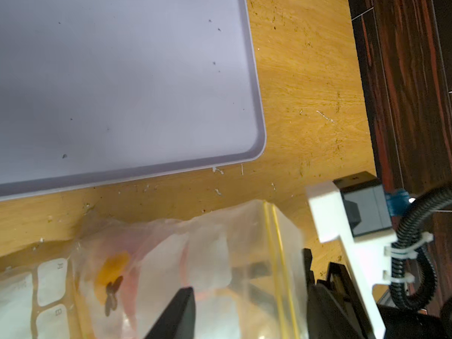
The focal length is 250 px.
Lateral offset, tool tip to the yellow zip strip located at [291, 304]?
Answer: 0.017 m right, more or less.
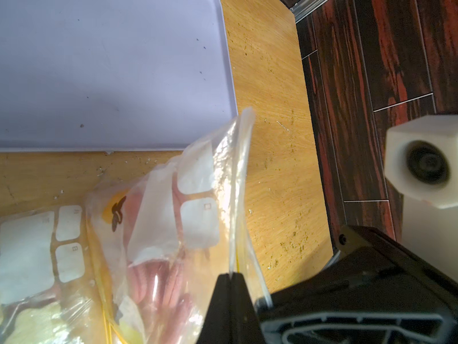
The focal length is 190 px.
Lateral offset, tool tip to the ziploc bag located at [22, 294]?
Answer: 0.147 m left, more or less.
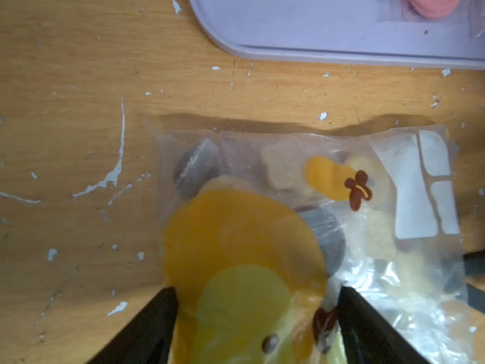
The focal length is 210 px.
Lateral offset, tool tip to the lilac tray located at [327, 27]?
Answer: 0.047 m right, more or less.
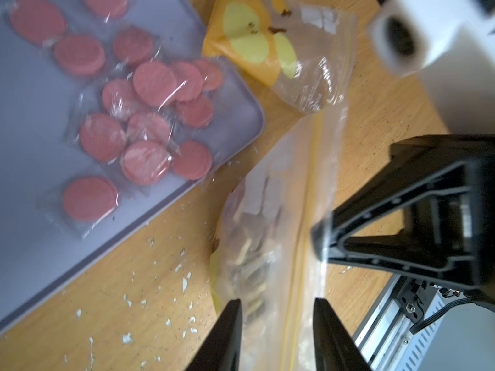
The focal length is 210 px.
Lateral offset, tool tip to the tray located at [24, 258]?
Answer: 0.238 m left, more or less.
